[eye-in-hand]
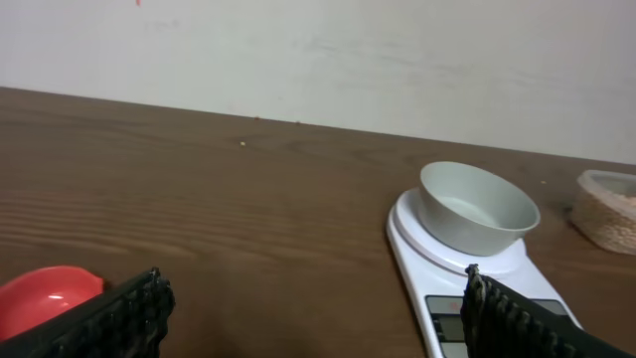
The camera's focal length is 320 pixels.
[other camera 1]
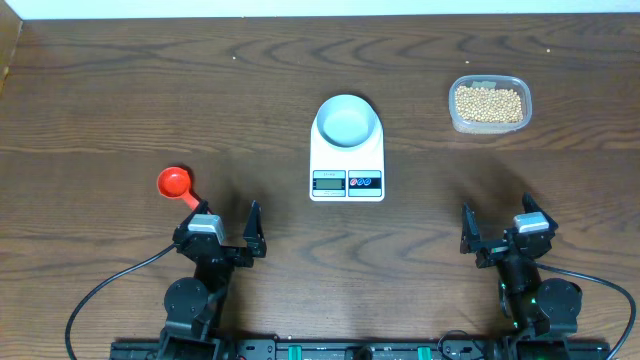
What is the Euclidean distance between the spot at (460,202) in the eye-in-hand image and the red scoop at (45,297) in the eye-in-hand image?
Just about 16 in.
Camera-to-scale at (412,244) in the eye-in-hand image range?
About 13 in.
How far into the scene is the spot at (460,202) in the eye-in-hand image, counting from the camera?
Its depth is about 15 in.
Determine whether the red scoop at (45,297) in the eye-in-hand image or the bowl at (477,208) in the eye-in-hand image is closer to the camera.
The red scoop is in front.
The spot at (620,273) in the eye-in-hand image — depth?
16 in.
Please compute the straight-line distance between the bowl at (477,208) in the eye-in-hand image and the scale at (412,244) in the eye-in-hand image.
roughly 4 in
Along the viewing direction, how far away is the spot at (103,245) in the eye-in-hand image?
It's about 12 in away.
